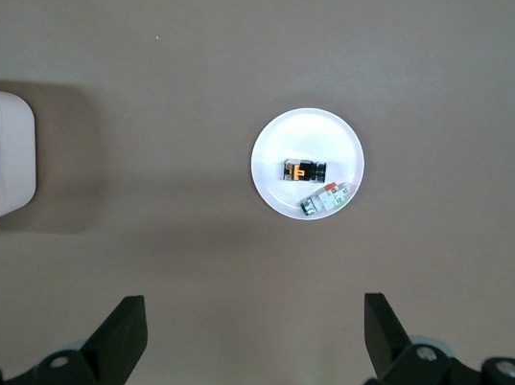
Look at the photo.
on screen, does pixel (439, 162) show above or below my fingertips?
Above

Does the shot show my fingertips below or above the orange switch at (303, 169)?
Below

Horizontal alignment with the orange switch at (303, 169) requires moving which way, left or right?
Right

